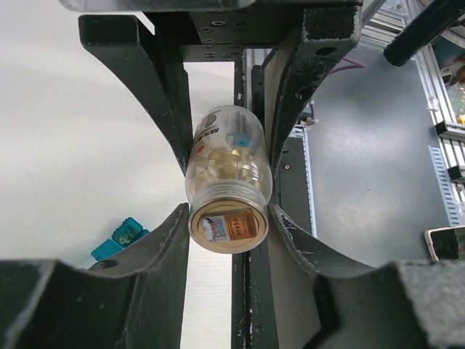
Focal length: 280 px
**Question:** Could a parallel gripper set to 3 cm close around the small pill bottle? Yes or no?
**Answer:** No

